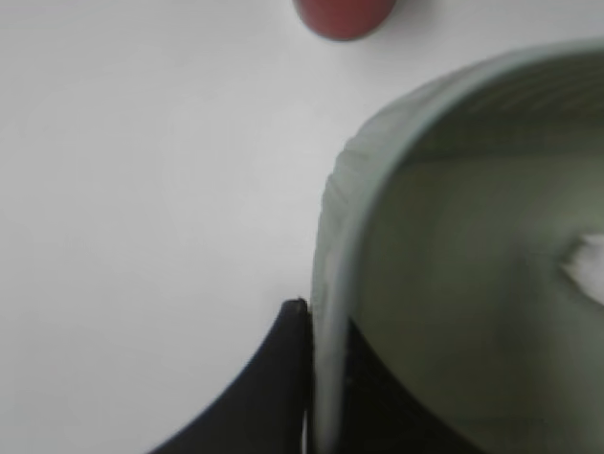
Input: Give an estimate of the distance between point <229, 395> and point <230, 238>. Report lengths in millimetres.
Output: 176 mm or so.
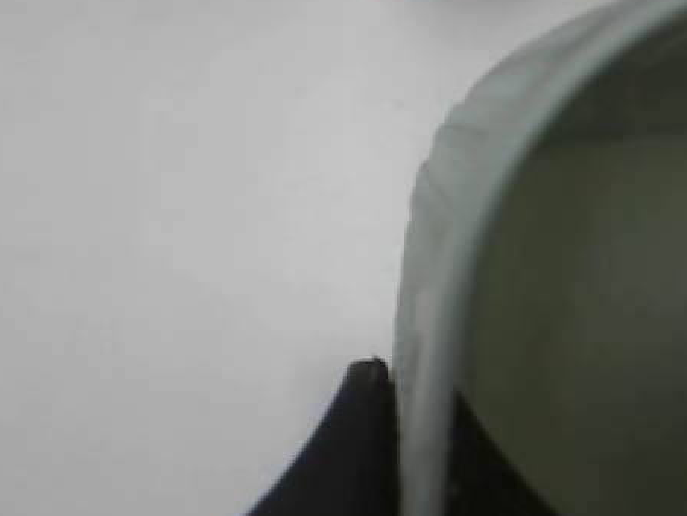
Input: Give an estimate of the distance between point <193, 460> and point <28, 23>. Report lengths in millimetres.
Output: 163 mm or so.
